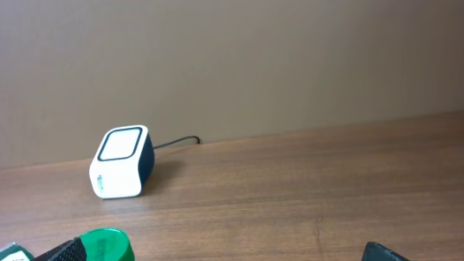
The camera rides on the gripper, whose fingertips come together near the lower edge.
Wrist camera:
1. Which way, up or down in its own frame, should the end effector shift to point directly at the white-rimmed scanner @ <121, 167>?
down
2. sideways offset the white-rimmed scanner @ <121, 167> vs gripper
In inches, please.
left 6.7
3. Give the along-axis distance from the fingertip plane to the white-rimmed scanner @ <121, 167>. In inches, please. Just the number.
13.6
